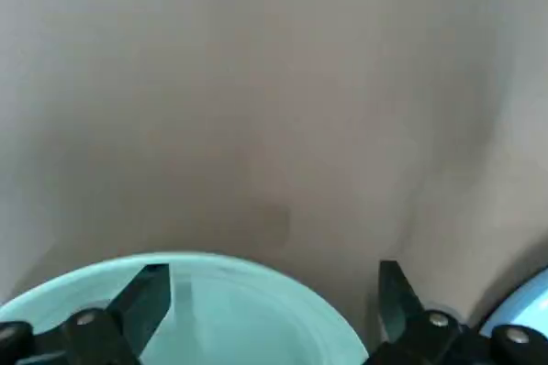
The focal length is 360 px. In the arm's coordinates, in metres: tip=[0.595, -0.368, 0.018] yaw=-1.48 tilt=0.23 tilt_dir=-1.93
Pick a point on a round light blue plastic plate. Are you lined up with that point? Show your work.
Round light blue plastic plate: pixel (240, 314)
Spot straight below the gripper: (276, 265)
Error right in the picture ≈ -0.016 m
Error up in the picture ≈ -0.026 m
Picture right, in the arm's axes = (cos(yaw), sin(yaw)) = (cos(-1.48), sin(-1.48)) = (0.091, -0.996)
Picture up, in the arm's axes = (-sin(yaw), cos(yaw)) = (0.996, 0.091)
Move = error right × picture right + error up × picture up = -0.016 × (0.091, -0.996) + (-0.026) × (0.996, 0.091) = (-0.027, 0.014) m
Goal = tip + move = (0.595, -0.368) + (-0.027, 0.014) = (0.568, -0.354) m
Length of the move = √((-0.027)² + 0.014²) = 0.030 m
Lined up (within 0.02 m)? 0.030 ≥ 0.02, so no
